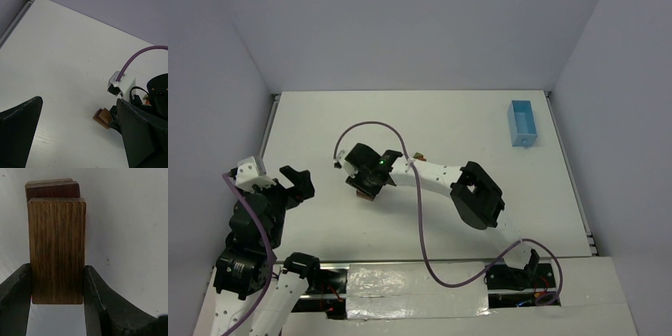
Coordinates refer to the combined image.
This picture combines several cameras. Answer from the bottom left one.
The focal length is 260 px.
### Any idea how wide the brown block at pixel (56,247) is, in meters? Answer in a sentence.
From the image, the width of the brown block at pixel (56,247) is estimated at 0.029 m.

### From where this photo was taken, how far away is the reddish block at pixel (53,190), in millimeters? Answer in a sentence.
The reddish block at pixel (53,190) lies at roughly 143 mm from the camera.

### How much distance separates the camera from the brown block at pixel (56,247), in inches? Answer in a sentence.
The camera is separated from the brown block at pixel (56,247) by 5.2 in.

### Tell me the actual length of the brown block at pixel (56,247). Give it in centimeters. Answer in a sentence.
The maximum extent of the brown block at pixel (56,247) is roughly 5.8 cm.

